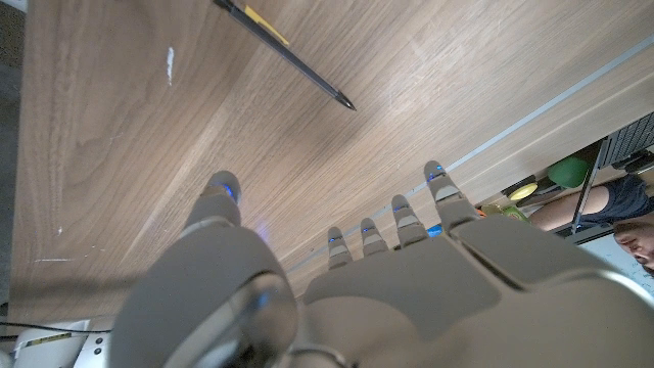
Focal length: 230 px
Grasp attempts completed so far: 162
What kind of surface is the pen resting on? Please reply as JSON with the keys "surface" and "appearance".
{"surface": "tabletop", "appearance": "light brown wood grain"}
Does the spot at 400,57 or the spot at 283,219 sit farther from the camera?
the spot at 283,219
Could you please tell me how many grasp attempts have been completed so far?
So far, 162 grasp attempts have been completed.
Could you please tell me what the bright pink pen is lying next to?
The pen isn't bright pink; it is dark, close to black, with a yellow strip lying alongside it.
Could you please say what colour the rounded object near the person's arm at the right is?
The rounded object near the person's arm is green.
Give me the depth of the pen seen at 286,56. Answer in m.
roughly 0.178 m
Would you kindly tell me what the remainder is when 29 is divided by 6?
The remainder is 5, since 6 times 4 is 24 and 29 minus 24 is 5.
